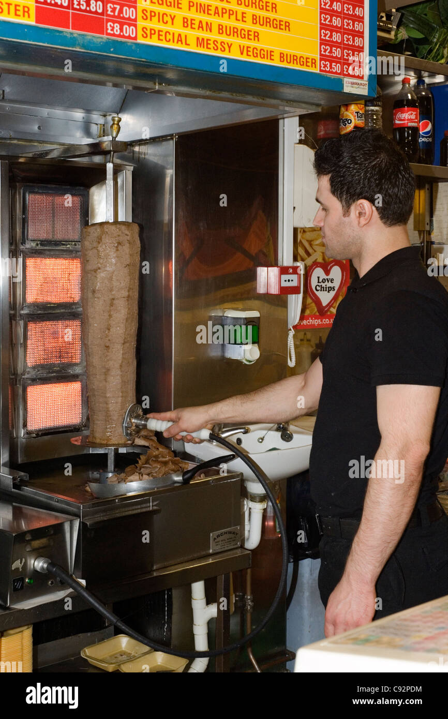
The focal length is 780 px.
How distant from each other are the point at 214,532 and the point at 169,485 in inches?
9.1

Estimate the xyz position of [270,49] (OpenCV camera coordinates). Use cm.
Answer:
(11, -72, 181)

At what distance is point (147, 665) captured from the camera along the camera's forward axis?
2695 mm

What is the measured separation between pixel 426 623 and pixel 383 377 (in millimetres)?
831

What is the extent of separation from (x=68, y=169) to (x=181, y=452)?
3.42ft

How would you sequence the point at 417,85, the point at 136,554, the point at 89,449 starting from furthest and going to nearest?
the point at 417,85 > the point at 89,449 > the point at 136,554

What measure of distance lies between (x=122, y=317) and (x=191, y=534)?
665mm

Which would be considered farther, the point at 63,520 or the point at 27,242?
the point at 27,242

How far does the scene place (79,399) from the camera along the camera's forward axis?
8.49 feet

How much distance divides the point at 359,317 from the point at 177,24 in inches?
29.9

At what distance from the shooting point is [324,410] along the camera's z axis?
6.23ft

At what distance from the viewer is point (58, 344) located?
251 cm

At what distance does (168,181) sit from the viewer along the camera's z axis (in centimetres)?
271

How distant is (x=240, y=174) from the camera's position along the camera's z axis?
2.97 m

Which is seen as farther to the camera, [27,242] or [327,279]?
[327,279]

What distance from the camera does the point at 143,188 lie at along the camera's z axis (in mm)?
2783

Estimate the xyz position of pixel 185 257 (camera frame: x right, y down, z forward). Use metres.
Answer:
(-0.13, -0.36, 2.77)

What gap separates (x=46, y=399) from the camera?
2.50 m

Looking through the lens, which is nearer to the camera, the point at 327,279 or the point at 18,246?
the point at 18,246

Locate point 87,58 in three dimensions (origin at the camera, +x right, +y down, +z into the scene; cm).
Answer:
(-27, -60, 156)

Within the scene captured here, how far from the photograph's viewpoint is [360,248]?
1932 millimetres

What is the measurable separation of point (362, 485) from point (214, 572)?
732 mm

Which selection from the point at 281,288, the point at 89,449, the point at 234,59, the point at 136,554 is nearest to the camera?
the point at 234,59
